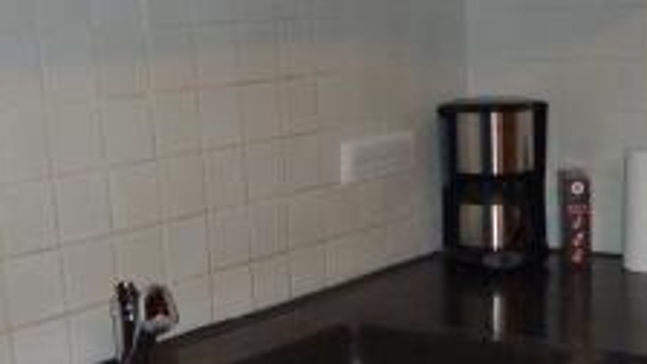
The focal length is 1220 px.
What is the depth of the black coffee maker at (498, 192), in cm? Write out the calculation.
Edge pixels: (492, 99), (492, 268)
True size ≈ 31.4 cm
Apparent size = 268 − 99 = 169 px
Depth = focal length × true size ÷ apparent size = 1220 × 31.4 ÷ 169 = 226.7 cm
